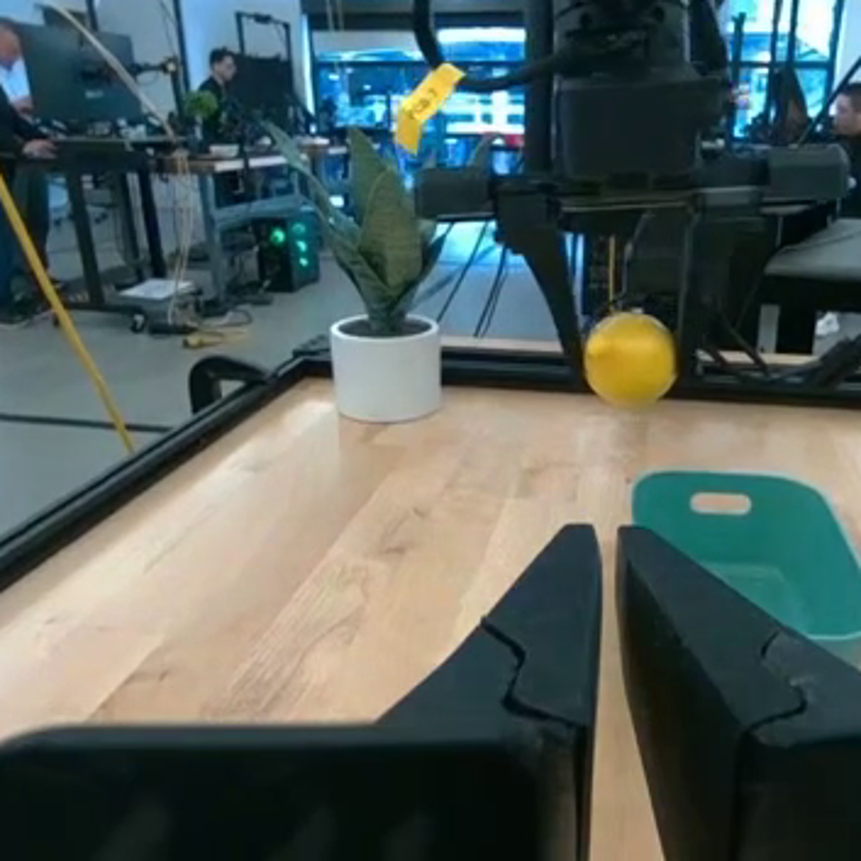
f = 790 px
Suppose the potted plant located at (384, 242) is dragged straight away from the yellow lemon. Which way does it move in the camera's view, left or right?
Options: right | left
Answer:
left
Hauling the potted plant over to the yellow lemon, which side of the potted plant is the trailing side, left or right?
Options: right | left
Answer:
left
